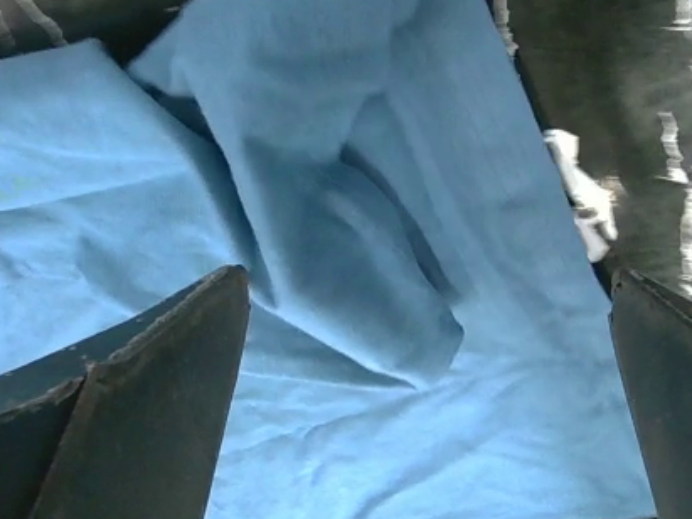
Query: How much further along its pointing direction must the tool tip go to reach the level of the blue cloth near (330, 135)? A rough figure will do. Write numbers in words.
Result: Six centimetres.
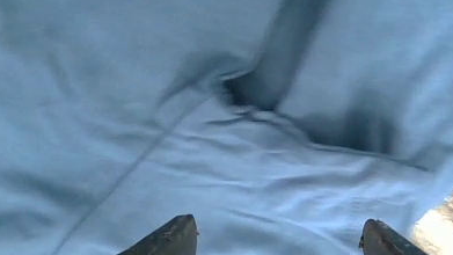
Query: How much further along its pointing direction must the tool tip go to reach the level of the blue cloth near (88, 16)? A rough figure will do. Write numbers in words.
Result: Six centimetres.
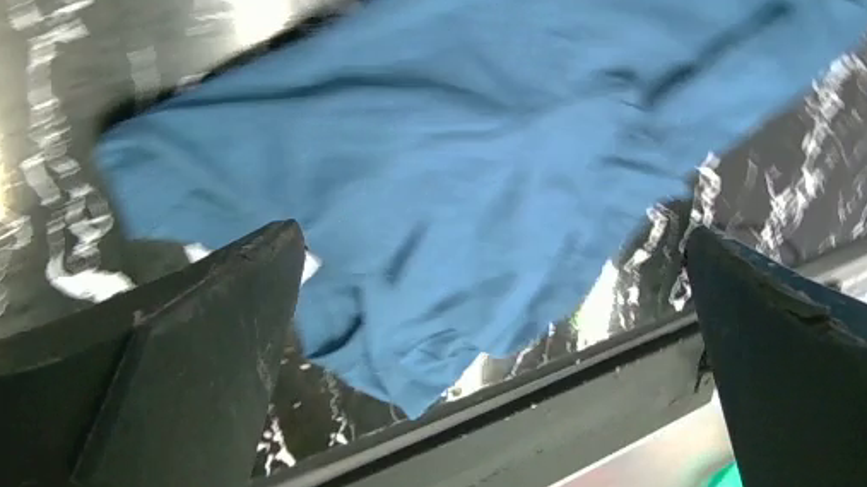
Query: How much further along its pointing direction must the tool tip go to reach the level of the blue cloth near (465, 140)? A rough figure will do. Write numbers in words.
Result: Fourteen centimetres.
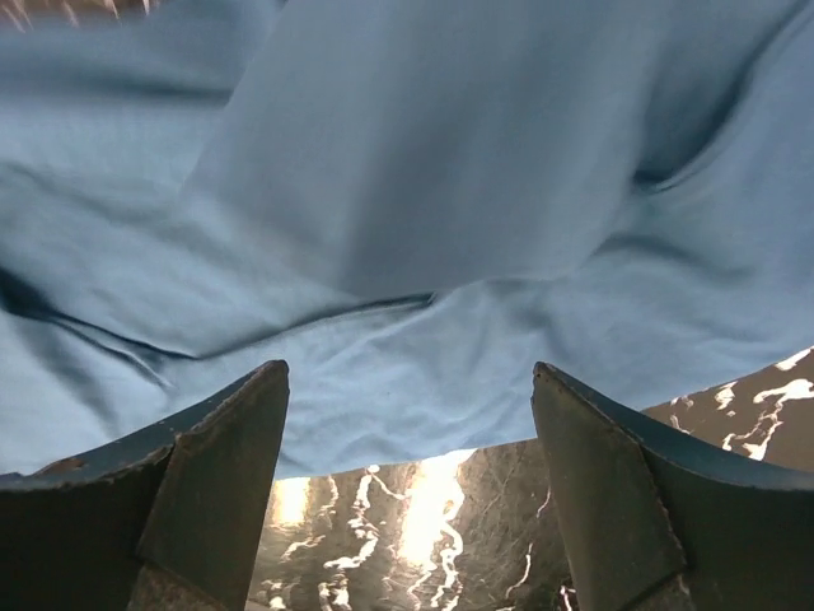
Query: How much further along its pointing direction must the tool tip go to reach the level of the blue cloth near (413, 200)? A rough figure will do. Write numbers in words.
Result: Eight centimetres.
